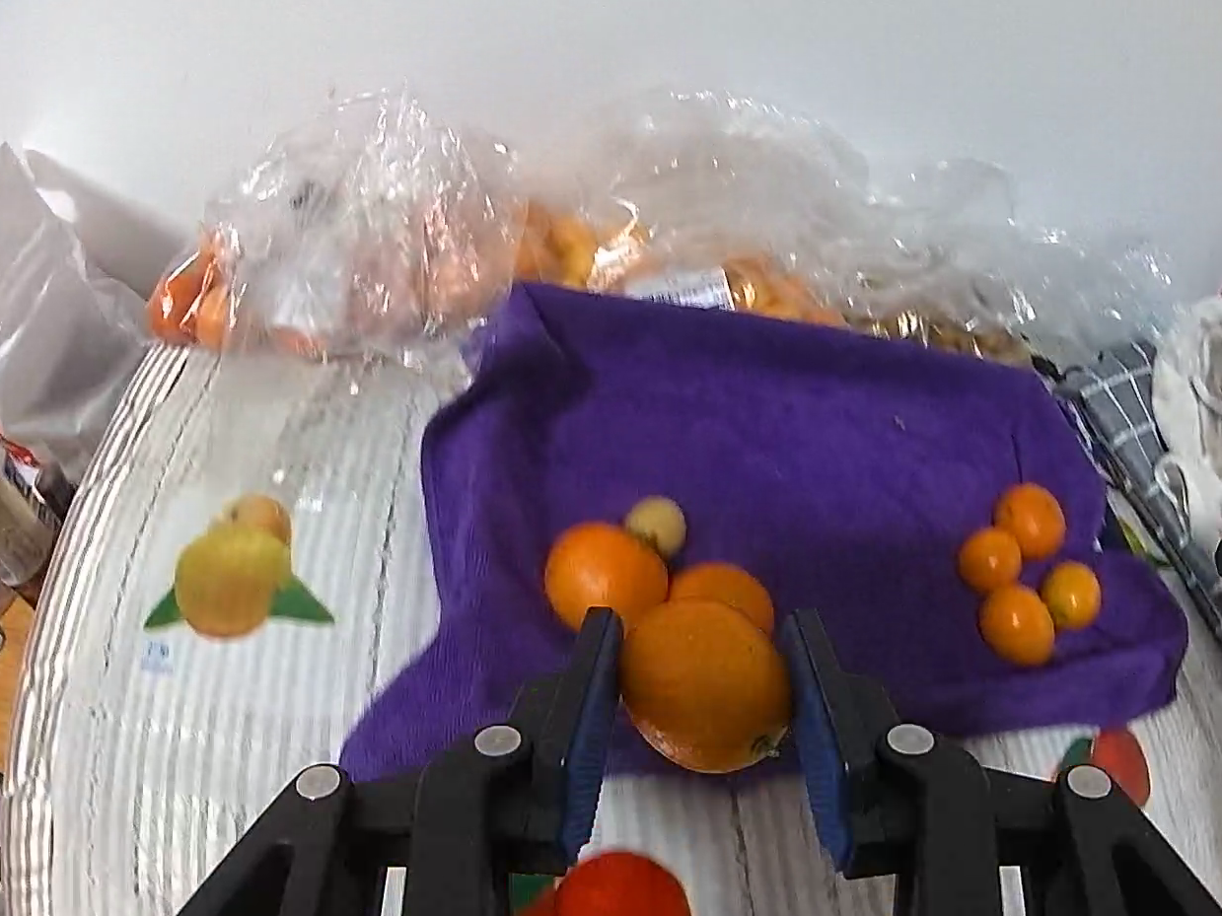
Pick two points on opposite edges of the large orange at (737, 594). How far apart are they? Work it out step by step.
Real size ≈ 3.5 cm
Edges: (679, 574), (774, 608)
Size in pixels = sqrt((774 - 679)^2 + (608 - 574)^2) = 101 px
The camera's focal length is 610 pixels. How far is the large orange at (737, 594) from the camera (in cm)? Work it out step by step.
Depth = focal length * real size / size in pixels = 610 * 3.5 / 101 = 21.1 cm
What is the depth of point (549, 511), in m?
0.237
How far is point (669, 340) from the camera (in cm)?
30.4
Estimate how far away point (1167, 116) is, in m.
0.334
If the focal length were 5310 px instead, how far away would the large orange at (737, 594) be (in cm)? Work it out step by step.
Depth = focal length * real size / size in pixels = 5310 * 3.5 / 101 = 184.0 cm
